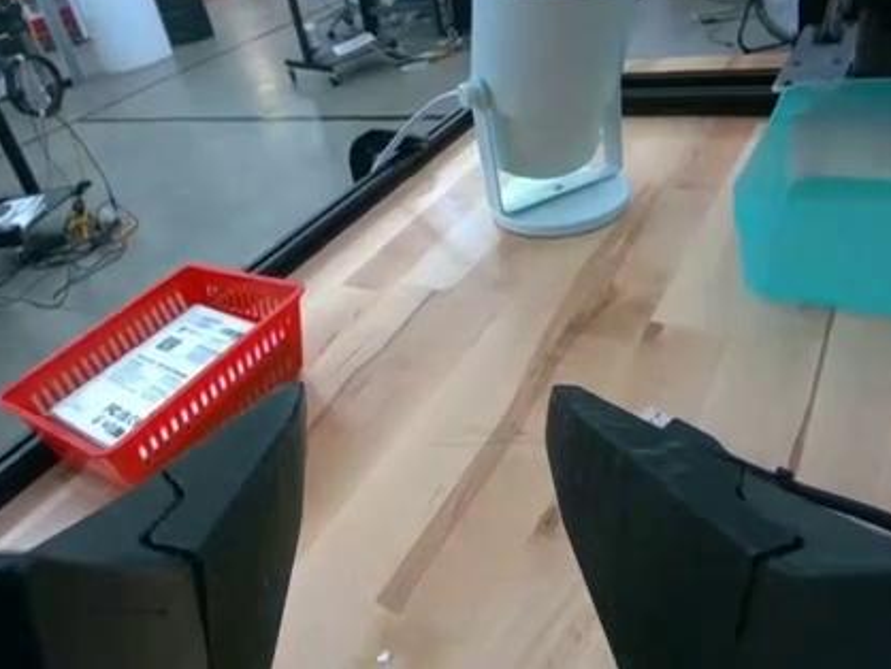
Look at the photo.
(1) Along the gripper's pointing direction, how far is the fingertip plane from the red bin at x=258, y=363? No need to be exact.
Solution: 0.35m
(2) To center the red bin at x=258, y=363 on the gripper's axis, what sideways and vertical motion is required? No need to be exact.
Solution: left: 0.09m, down: 0.15m
